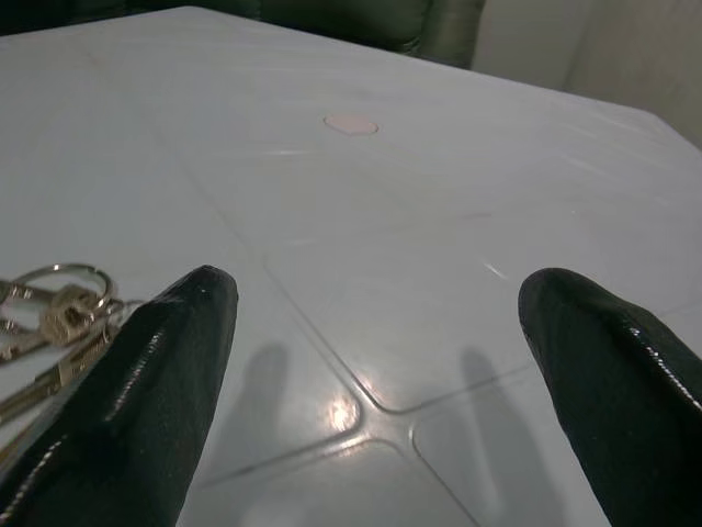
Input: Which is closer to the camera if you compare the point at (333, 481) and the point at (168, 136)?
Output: The point at (333, 481) is closer to the camera.
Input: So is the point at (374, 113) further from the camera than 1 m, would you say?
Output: No
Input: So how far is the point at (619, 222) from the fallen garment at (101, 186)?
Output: This photo doesn't show any fallen garment.
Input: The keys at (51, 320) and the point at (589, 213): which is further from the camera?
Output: I think the point at (589, 213).
